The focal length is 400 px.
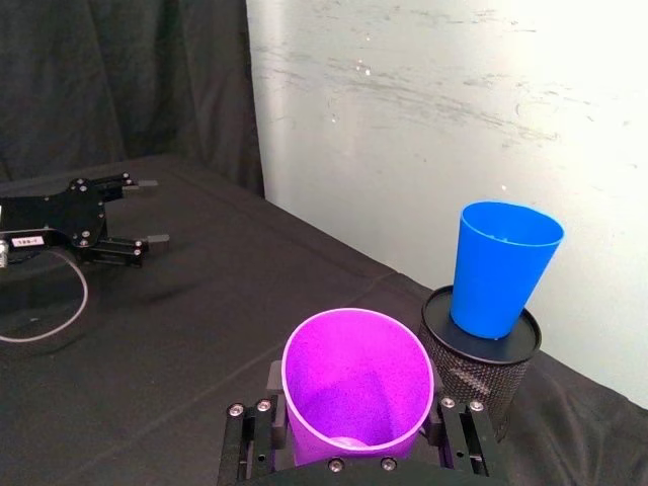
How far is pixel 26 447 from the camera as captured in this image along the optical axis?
29.3 cm

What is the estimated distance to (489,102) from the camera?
64.6 centimetres

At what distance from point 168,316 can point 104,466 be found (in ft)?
0.53

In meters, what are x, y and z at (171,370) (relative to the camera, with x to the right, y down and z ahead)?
(-0.137, 0.115, 0.359)

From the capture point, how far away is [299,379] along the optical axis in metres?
0.16

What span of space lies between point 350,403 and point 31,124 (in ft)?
2.64

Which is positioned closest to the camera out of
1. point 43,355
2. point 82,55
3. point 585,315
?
point 43,355

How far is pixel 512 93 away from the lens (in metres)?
0.62

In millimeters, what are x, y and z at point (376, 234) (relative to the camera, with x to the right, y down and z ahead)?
(123, -22, 928)

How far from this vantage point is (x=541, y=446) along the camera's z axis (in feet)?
1.02

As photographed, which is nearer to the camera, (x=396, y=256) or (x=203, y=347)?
(x=203, y=347)

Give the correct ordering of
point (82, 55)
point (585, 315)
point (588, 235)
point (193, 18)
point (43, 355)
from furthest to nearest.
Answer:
point (193, 18) > point (82, 55) > point (585, 315) > point (588, 235) > point (43, 355)

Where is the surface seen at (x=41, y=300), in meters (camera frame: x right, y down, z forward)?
(-0.307, 0.062, 0.430)

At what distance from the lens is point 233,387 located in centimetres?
34.7

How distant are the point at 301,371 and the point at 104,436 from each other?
0.23m

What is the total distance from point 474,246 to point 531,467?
184 millimetres

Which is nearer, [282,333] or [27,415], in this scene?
[27,415]

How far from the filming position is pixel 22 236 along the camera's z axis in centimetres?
33.4

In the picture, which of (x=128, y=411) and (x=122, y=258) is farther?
(x=122, y=258)

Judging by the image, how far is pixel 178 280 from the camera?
0.47m

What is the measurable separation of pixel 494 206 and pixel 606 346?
0.53 meters

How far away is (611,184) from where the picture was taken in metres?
0.56

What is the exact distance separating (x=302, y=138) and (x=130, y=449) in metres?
0.82
